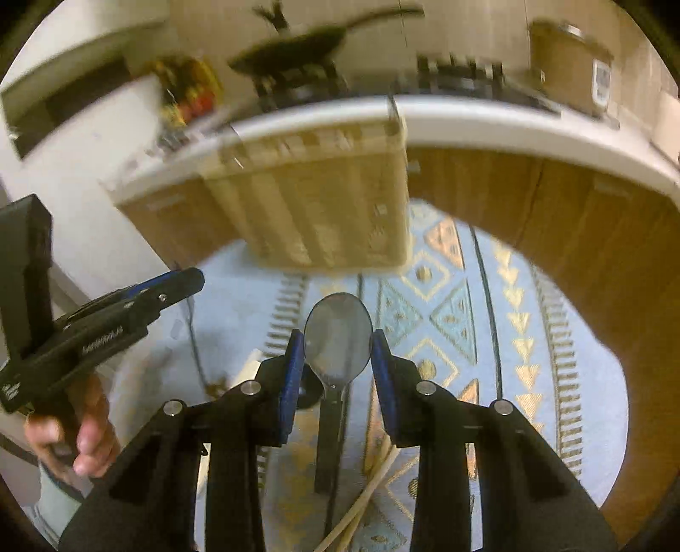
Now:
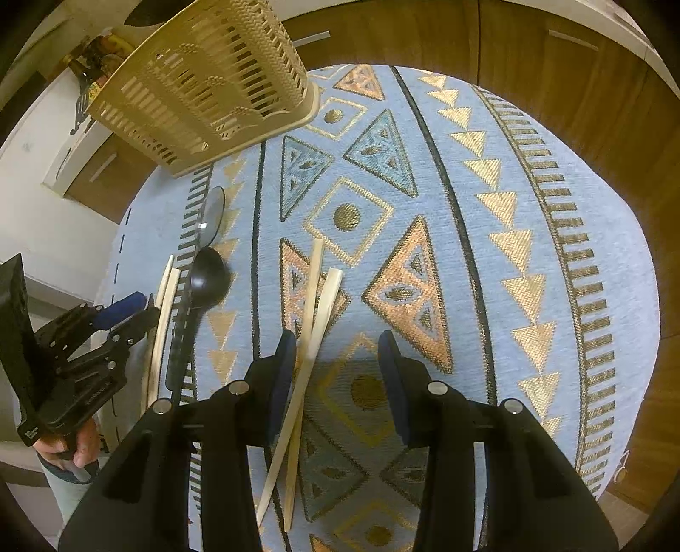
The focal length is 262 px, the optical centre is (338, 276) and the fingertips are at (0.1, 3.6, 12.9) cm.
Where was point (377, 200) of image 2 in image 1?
[449, 362]
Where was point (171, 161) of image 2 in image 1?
[266, 255]
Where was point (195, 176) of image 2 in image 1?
[285, 277]
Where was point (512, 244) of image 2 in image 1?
[528, 403]
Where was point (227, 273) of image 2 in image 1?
[318, 385]
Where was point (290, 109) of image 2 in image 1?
[393, 261]
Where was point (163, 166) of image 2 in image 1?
[250, 251]
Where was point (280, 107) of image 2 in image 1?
[386, 257]
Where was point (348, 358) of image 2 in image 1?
[410, 466]
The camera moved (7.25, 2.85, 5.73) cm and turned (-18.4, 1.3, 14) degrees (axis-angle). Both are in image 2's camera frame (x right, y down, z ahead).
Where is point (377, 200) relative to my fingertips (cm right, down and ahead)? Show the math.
Same point in image 1: (449, 362)
Lens distortion: too large to triangulate
Depth ≈ 15.3 cm
Right of the camera ≈ 2.3 cm
Down from the camera ≈ -4.6 cm
From the fingertips = (right, down, depth) - fingertips = (2.3, -4.6, 15.3) - (0.1, 3.6, 12.9) = (2.2, -8.2, 2.4) cm
Would closing now pinch that exact spot? no
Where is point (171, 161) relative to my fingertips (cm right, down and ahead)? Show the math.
Same point in image 1: (266, 255)
Lens distortion: too large to triangulate
Depth ≈ 21.4 cm
Right of the camera ≈ -17.5 cm
Down from the camera ≈ -12.1 cm
From the fingertips = (right, down, depth) - fingertips = (-17.5, -12.1, 21.4) - (0.1, 3.6, 12.9) = (-17.6, -15.7, 8.5) cm
Would closing now pinch that exact spot? no
